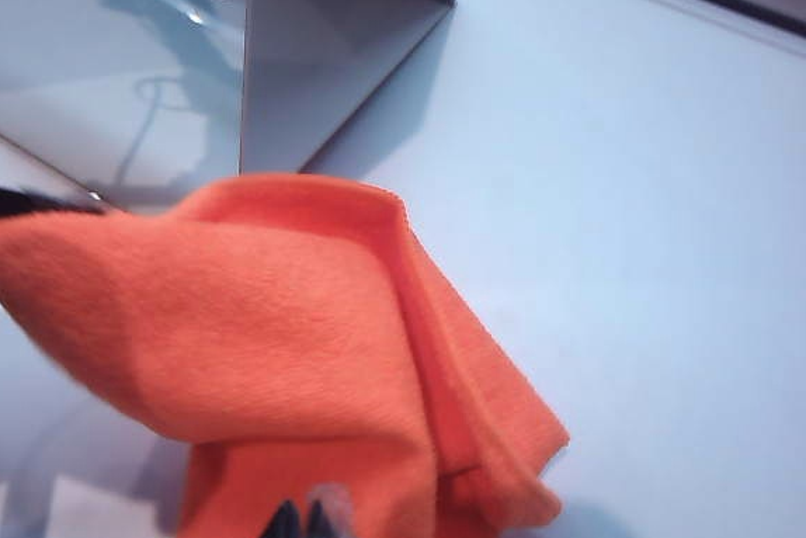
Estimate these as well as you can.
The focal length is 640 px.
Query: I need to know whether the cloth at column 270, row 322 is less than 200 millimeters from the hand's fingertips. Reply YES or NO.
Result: YES.
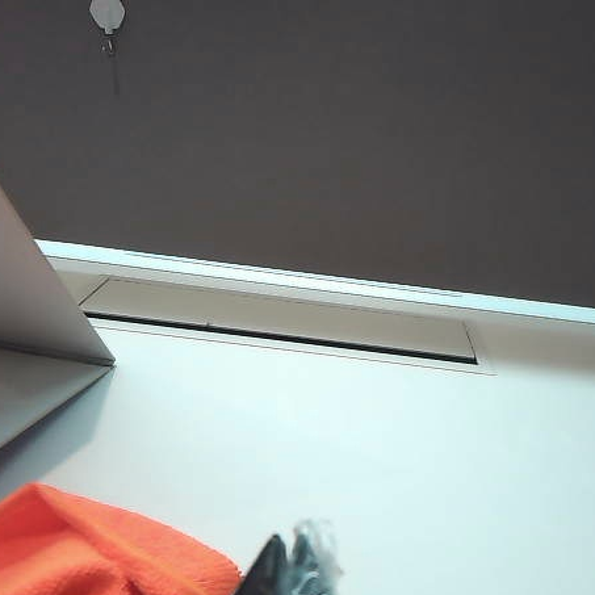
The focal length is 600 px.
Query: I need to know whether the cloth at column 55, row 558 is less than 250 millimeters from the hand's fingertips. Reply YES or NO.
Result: YES.
